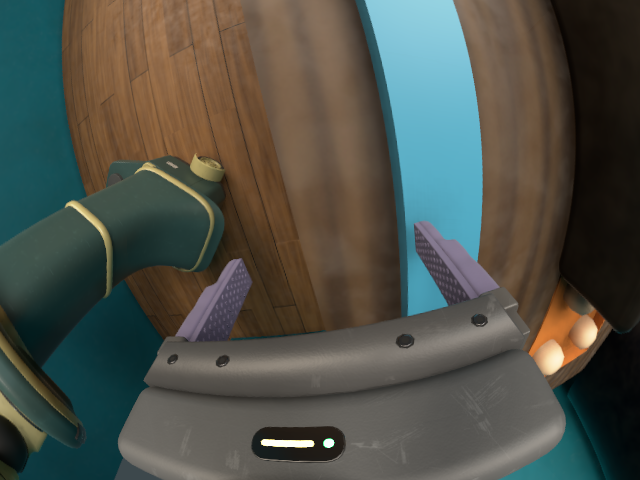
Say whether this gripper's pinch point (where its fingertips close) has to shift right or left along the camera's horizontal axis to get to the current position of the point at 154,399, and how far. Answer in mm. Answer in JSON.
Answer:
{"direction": "left", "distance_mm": 52}

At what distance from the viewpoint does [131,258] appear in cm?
58.7

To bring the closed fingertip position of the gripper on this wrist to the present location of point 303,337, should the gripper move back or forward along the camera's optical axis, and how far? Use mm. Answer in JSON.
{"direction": "back", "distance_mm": 88}

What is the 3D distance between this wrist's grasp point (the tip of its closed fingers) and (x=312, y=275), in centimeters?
5.6

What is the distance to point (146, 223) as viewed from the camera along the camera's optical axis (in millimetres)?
592

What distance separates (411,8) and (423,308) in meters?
0.219

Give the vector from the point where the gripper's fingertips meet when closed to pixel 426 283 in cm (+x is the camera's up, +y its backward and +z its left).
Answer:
(-2.4, -2.2, -7.7)

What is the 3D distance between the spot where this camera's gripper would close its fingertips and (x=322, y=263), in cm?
4.7

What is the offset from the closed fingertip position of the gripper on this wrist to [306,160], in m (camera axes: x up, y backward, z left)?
(0.064, -0.011, 0.014)

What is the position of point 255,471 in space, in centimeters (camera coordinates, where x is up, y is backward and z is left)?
(-4.4, -3.1, 1.2)

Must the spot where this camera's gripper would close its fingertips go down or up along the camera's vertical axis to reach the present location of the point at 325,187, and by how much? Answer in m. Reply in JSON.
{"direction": "up", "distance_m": 0.047}

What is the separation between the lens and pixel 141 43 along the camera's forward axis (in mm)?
677

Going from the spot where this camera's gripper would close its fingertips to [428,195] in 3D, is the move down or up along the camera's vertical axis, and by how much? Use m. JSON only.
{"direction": "up", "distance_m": 0.038}

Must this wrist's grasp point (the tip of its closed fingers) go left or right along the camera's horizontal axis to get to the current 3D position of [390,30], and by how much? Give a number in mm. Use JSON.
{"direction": "right", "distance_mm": 36}

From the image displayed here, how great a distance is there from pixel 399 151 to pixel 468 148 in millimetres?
49

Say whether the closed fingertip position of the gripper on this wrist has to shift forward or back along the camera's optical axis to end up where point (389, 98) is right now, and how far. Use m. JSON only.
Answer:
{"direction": "back", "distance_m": 0.031}

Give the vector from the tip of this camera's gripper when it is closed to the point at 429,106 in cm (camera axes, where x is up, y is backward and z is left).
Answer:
(8.9, 3.1, -6.0)

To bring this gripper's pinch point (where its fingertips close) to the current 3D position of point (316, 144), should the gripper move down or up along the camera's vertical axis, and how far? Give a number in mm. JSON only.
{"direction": "up", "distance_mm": 74}

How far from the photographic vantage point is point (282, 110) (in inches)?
5.84
